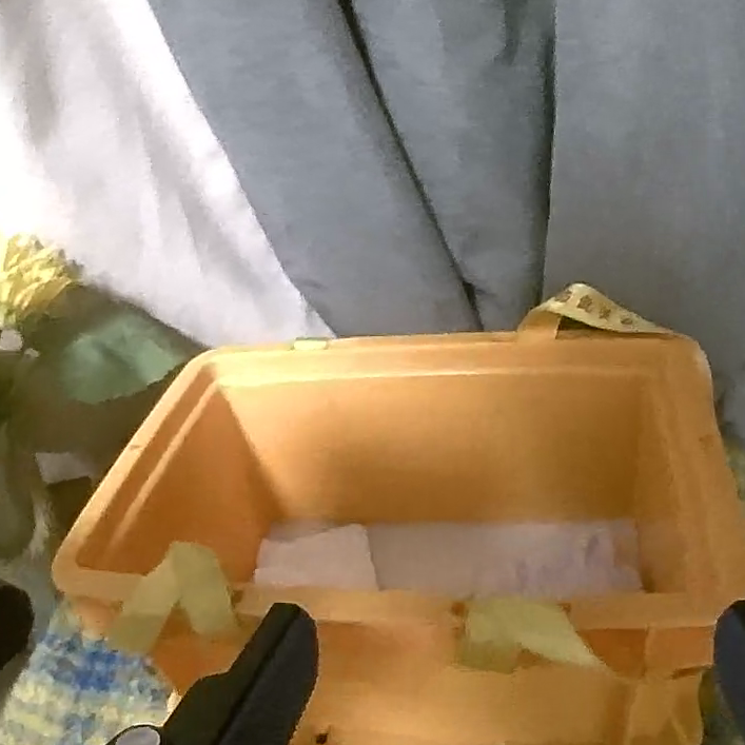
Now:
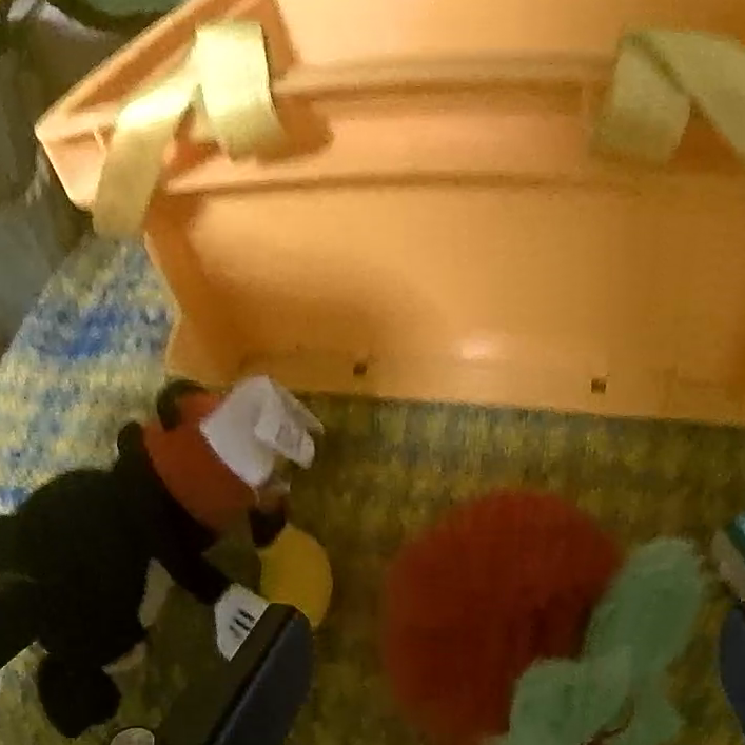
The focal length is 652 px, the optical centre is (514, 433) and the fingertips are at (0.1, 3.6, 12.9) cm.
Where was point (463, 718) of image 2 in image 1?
out of view
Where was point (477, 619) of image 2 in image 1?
out of view
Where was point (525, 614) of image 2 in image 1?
out of view
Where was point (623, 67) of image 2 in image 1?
[472, 619]
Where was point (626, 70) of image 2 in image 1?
[474, 620]
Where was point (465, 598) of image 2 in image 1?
out of view
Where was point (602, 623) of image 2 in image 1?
out of view
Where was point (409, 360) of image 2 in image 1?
[358, 735]
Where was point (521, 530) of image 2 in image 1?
out of view
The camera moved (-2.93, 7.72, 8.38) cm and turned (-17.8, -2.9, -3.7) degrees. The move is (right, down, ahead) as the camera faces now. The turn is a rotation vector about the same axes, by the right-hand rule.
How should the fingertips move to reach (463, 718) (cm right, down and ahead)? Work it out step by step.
Match in image 1: out of view, so can't triangulate
Depth by eye ≈ 14.8 cm
Right of the camera ≈ -1.3 cm
Down from the camera ≈ 7.0 cm
From the fingertips = (right, down, depth) - fingertips = (-1.3, 7.0, 14.8) - (0.1, 3.6, 12.9) = (-1.4, 3.4, 1.9) cm
Between the fingers? no
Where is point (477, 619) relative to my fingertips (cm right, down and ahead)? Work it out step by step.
Match in image 1: out of view, so can't triangulate
Depth by eye ≈ 15.1 cm
Right of the camera = (x - centre x) × depth / focal length = (477 - 514) × 15.1 / 652 = -0.9 cm
Down from the camera = (y - centre y) × depth / focal length = (619 - 433) × 15.1 / 652 = 4.3 cm
From the fingertips = (right, down, depth) - fingertips = (-0.9, 4.3, 15.1) - (0.1, 3.6, 12.9) = (-1.0, 0.7, 2.2) cm
Between the fingers? no
